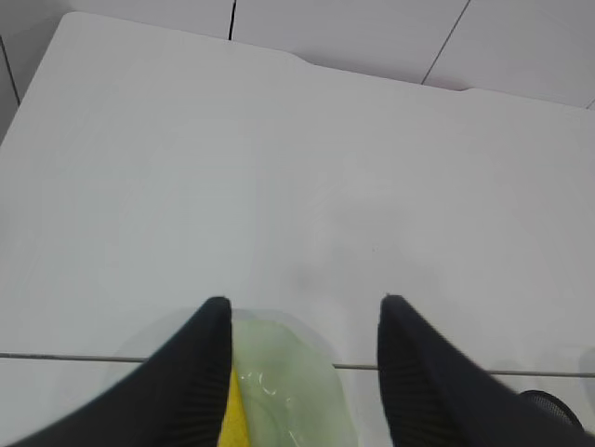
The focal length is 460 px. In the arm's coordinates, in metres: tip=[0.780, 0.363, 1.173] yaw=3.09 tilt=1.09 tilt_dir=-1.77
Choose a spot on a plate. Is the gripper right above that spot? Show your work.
Plate: at (297, 391)
Going straight down, the gripper lands: below the image
Gap right in the image ~ 0.100 m
Gap up in the image ~ 0.110 m
Image right, in the arm's axes = (cos(yaw), sin(yaw)) = (cos(3.09), sin(3.09)) = (-0.999, 0.052)
Image up, in the arm's axes = (-sin(yaw), cos(yaw)) = (-0.052, -0.999)
Move = gap right * image right + gap up * image up = 0.100 * (-0.999, 0.052) + 0.110 * (-0.052, -0.999) = (-0.106, -0.105) m
Target = tip + move = (0.780, 0.363) + (-0.106, -0.105) = (0.674, 0.258) m
Distance to move = sqrt((-0.106)**2 + (-0.105)**2) = 0.149 m
Lined up (within 0.02 m)? 0.149 >= 0.02, so no
